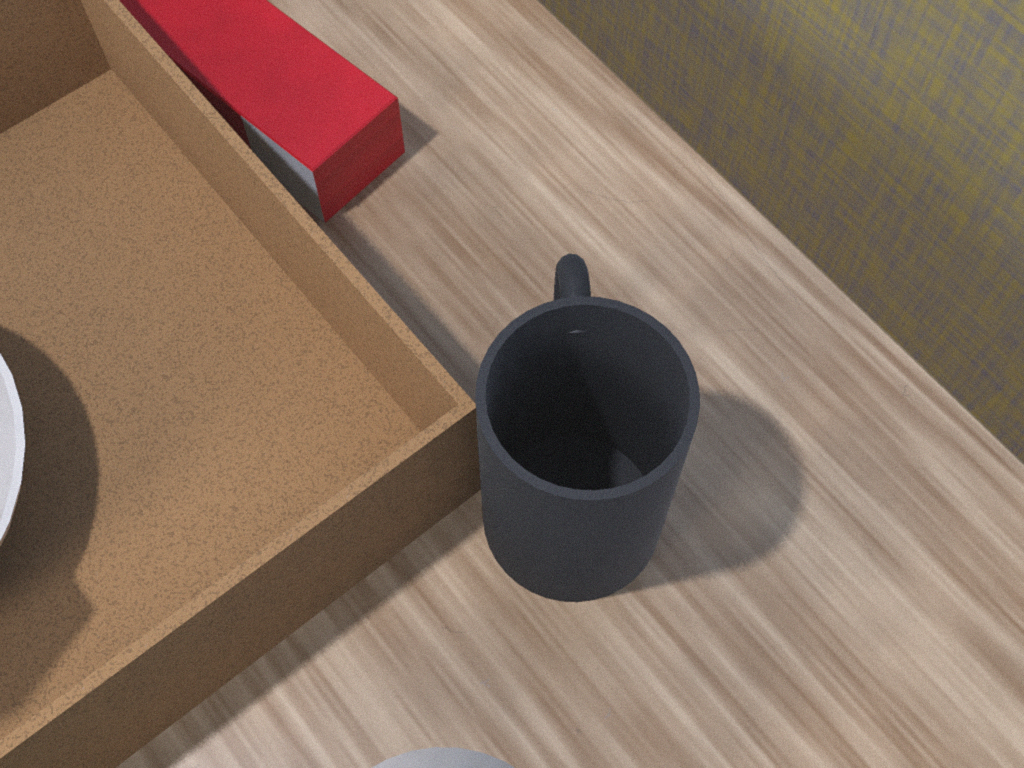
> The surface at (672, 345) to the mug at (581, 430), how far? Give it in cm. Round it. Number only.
10
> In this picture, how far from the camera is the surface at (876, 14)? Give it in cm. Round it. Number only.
64
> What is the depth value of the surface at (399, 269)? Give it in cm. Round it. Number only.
51
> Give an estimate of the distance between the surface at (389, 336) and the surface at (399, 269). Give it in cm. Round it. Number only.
9
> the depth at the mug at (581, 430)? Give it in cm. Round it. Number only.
47
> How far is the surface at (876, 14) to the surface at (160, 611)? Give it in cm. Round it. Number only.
45
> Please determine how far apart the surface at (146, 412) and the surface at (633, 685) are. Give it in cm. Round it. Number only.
21
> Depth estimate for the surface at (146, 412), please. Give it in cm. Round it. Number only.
48
